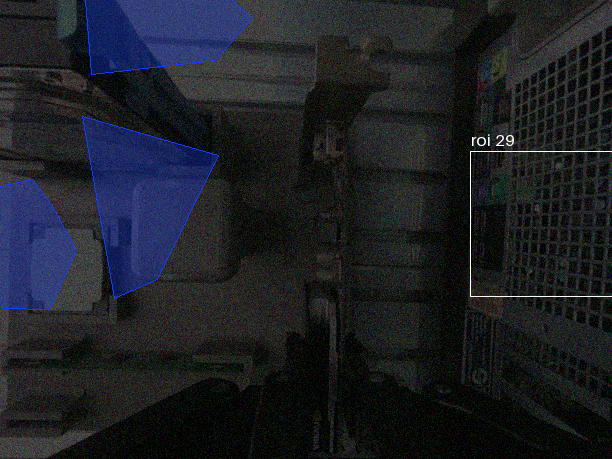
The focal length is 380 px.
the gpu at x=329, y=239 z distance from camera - 16 cm
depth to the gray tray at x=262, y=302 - 25 cm
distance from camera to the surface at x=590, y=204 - 15 cm
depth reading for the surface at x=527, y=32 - 19 cm
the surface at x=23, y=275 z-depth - 24 cm
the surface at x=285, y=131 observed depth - 24 cm
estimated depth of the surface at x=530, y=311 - 17 cm
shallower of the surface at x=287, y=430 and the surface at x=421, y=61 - the surface at x=287, y=430
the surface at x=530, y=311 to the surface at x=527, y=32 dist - 14 cm
